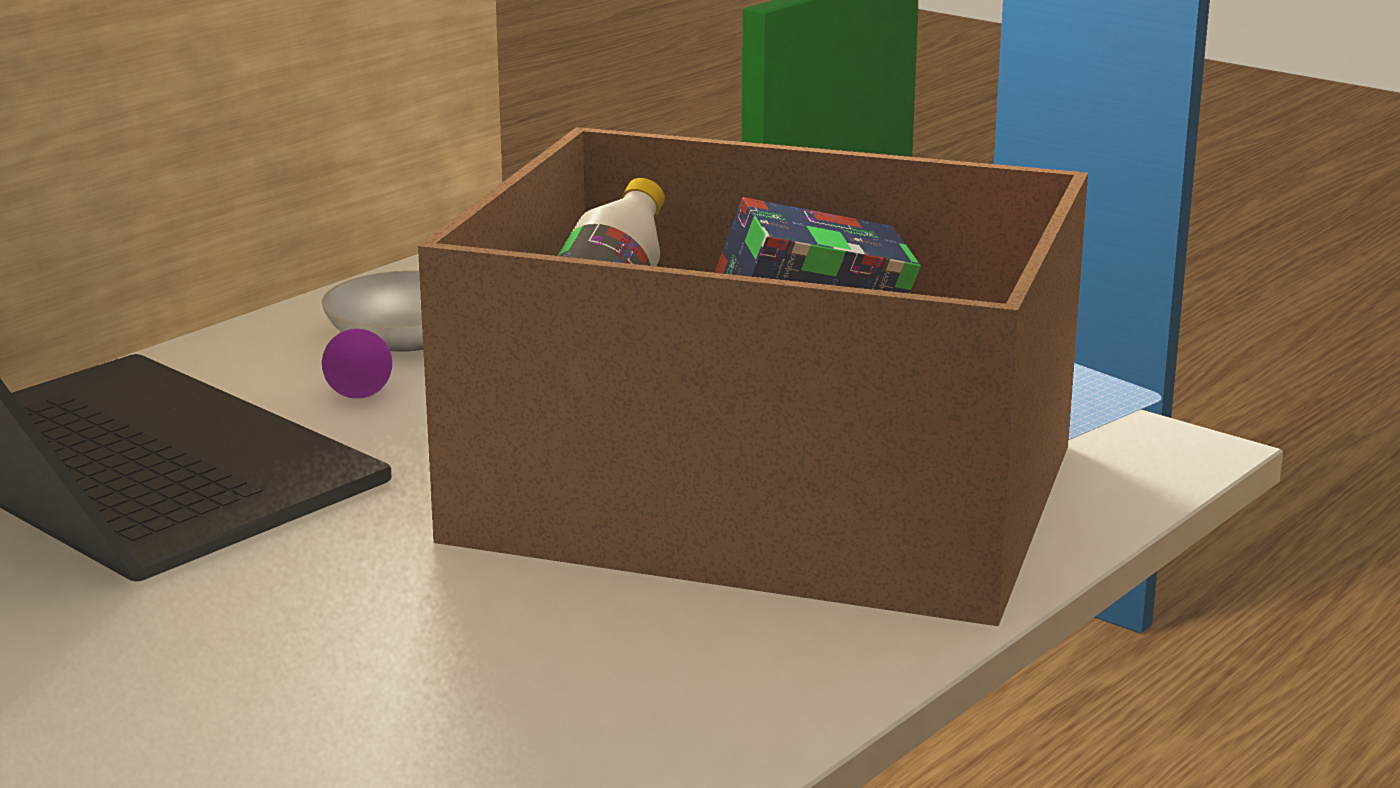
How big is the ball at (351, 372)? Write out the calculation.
Real size ≈ 5.5 cm
Edges: (341, 394), (372, 332)
Size in pixels = sqrt((372 - 341)^2 + (394 - 332)^2) = 69 px
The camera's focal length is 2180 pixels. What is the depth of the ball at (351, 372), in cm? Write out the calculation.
Depth = focal length * real size / size in pixels = 2180 * 5.5 / 69 = 173.8 cm
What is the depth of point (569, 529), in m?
1.490
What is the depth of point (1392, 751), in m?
2.932
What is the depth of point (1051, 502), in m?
1.591
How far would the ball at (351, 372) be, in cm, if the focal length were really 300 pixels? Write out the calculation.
Depth = focal length * real size / size in pixels = 300 * 5.5 / 69 = 23.9 cm
